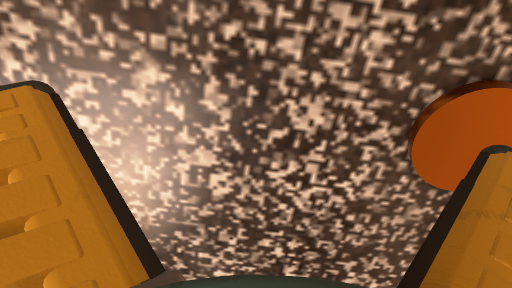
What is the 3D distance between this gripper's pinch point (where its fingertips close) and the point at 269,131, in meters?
0.12

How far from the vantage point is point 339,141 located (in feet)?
0.77

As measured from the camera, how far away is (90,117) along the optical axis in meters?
0.23

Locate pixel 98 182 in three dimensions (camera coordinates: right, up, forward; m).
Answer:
(-0.031, -0.008, 0.080)

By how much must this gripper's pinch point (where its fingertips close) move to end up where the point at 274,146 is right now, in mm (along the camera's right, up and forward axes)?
(7, 3, 121)

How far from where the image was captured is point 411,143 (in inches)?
8.95

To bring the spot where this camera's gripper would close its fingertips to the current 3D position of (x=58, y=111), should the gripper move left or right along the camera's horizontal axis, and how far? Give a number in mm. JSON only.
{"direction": "left", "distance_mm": 51}

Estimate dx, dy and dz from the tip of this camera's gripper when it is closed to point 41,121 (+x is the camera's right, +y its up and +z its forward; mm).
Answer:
(-50, 9, -29)

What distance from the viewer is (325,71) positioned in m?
0.21

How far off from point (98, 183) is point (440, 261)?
67mm

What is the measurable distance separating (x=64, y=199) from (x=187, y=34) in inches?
5.58

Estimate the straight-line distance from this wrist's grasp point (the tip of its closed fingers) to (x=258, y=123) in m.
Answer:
0.11

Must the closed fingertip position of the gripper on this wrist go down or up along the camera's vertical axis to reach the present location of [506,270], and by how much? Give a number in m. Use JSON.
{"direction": "down", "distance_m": 0.019}

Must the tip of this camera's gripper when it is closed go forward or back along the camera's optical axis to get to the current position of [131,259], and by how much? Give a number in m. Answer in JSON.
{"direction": "back", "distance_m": 0.052}

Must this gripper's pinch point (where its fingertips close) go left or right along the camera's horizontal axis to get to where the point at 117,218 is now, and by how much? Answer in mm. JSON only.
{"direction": "left", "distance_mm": 29}

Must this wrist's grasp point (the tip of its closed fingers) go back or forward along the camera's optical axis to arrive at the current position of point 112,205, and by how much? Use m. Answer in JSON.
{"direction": "back", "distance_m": 0.042}

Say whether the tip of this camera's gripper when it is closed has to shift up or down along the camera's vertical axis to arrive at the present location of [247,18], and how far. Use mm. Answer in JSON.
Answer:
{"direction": "up", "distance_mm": 64}

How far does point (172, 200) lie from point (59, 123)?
18.1 cm

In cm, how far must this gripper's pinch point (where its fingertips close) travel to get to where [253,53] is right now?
9.9

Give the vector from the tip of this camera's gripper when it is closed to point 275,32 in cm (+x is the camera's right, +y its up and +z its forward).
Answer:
(0.6, 5.8, 7.9)
